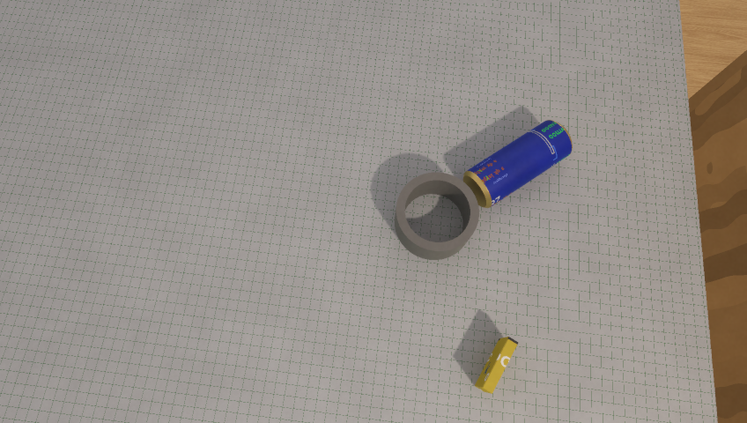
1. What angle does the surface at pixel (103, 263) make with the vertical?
90°.
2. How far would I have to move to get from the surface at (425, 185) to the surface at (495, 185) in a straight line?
3.2 inches.
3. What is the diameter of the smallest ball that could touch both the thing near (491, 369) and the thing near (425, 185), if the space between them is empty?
4.3 inches.
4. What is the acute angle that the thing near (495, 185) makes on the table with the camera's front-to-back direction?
57°.
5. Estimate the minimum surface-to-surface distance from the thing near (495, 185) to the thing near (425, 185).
0.4 inches.
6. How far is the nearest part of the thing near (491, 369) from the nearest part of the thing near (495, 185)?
6.0 inches.
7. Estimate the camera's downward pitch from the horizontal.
72°.
